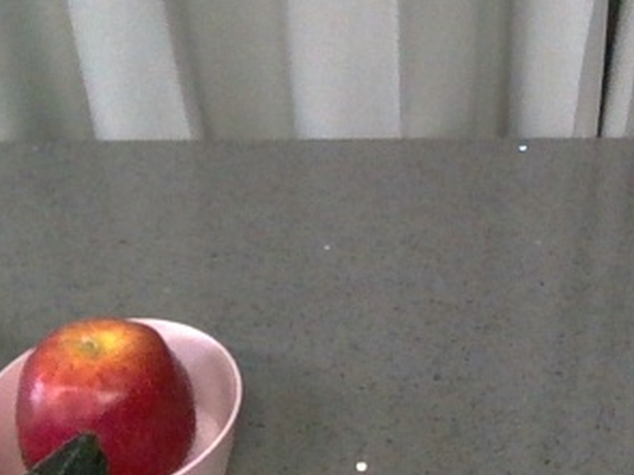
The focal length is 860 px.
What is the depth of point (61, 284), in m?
0.554
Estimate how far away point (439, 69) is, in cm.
69.6
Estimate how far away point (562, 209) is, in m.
0.635
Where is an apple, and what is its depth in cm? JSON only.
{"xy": [104, 379], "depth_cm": 35.9}
